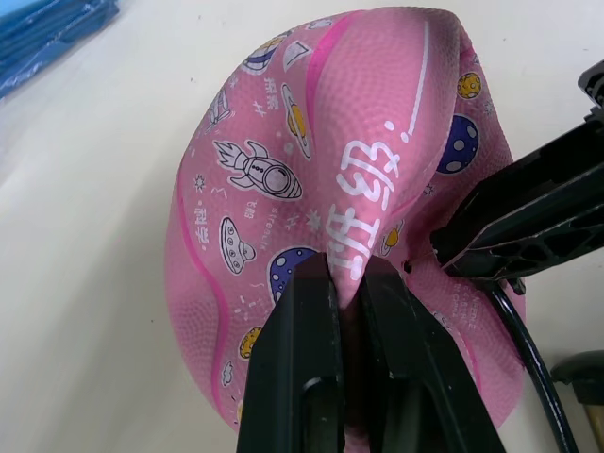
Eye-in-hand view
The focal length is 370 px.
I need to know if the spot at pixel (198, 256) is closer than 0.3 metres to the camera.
yes

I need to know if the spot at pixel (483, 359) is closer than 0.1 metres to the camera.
no

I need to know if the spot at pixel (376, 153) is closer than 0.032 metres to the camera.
no

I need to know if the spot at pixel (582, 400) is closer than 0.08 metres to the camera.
no

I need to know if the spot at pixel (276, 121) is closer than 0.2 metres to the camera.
yes

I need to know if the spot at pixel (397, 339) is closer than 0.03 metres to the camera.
no

